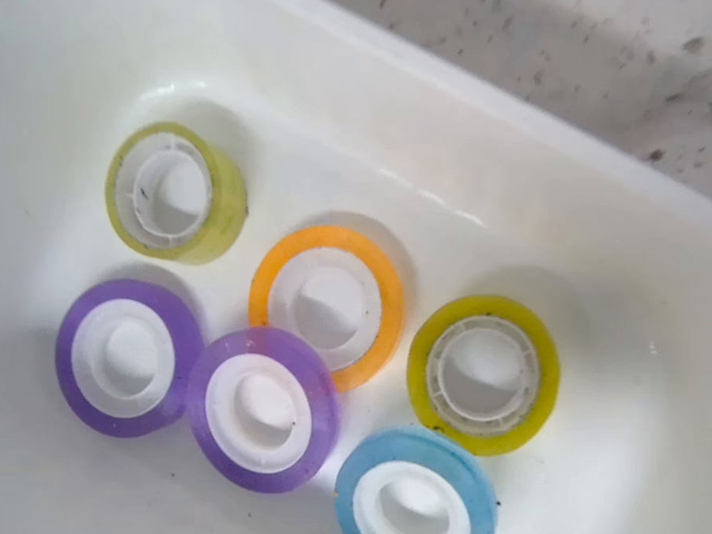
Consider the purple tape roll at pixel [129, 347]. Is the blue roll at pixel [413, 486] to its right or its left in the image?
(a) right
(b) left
(a) right
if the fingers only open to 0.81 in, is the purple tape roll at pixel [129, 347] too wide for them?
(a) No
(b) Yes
(b) Yes
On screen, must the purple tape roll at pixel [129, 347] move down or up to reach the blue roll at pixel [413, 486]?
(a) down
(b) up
(a) down
